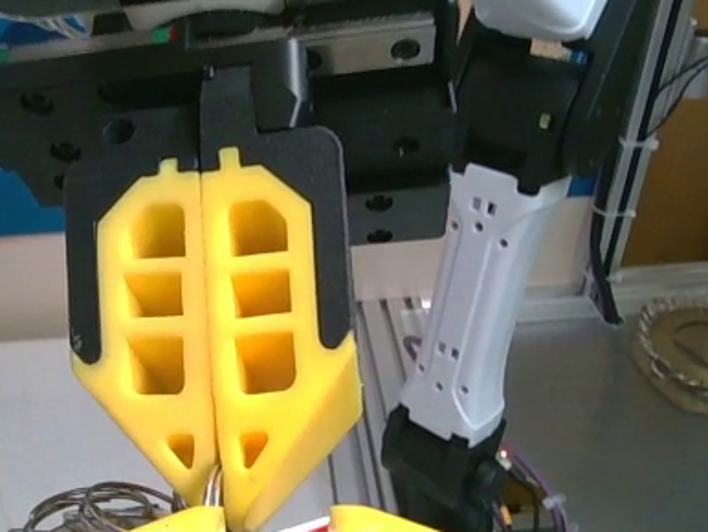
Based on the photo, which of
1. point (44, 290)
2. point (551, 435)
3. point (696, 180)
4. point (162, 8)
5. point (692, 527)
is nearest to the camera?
point (162, 8)

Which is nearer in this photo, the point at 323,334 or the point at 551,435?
the point at 323,334

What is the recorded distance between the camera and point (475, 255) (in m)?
0.471

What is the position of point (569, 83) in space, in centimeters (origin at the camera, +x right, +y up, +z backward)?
(11.5, 9.8, -40.6)

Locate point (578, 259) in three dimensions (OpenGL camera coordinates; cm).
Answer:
(26.1, 0.7, -88.5)

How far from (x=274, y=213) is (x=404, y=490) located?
1.570 ft

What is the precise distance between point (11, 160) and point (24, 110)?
1.7cm

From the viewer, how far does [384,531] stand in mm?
84

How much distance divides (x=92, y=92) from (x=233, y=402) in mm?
67

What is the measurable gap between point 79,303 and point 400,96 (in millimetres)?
80

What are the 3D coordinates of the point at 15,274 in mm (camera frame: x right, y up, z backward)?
(-394, -9, -799)

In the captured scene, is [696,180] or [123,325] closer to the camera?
[123,325]

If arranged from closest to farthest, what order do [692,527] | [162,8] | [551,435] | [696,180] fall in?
[162,8], [692,527], [551,435], [696,180]

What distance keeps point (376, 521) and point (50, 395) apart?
2.444 ft

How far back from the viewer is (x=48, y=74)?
0.446ft

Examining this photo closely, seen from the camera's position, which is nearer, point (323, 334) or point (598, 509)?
point (323, 334)

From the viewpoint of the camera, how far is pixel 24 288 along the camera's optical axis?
812 millimetres

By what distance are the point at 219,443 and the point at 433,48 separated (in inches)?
3.46

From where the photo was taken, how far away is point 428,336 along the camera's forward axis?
20.23 inches

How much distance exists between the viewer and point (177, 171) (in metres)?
0.130

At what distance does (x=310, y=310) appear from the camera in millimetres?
124

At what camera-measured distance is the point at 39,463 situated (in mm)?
672

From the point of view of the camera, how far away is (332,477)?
2.215 ft
